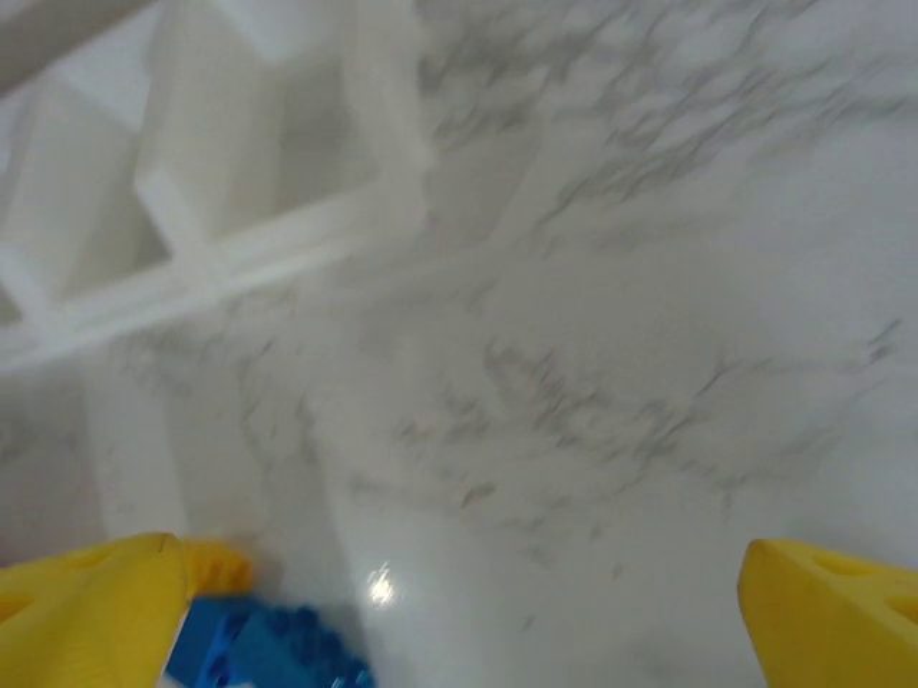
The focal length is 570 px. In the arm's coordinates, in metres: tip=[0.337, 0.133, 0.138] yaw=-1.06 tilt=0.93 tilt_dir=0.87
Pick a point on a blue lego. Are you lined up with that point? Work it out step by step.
Blue lego: pixel (258, 652)
Where the gripper would land if lowered straight down: (614, 583)
Gap right in the picture ≈ -0.127 m
Gap up in the picture ≈ -0.025 m
Picture right, in the arm's axes = (cos(yaw), sin(yaw)) = (cos(-1.06), sin(-1.06)) = (0.489, -0.872)
Picture up, in the arm's axes = (-sin(yaw), cos(yaw)) = (0.872, 0.489)
Move = gap right · picture right + gap up · picture up = -0.127 · (0.489, -0.872) + (-0.025) · (0.872, 0.489) = (-0.084, 0.099) m
New position = tip + move = (0.337, 0.133) + (-0.084, 0.099) = (0.253, 0.232) m
Distance to move = √((-0.084)² + 0.099²) = 0.130 m
Lined up (within 0.02 m)? 0.130 ≥ 0.02, so no
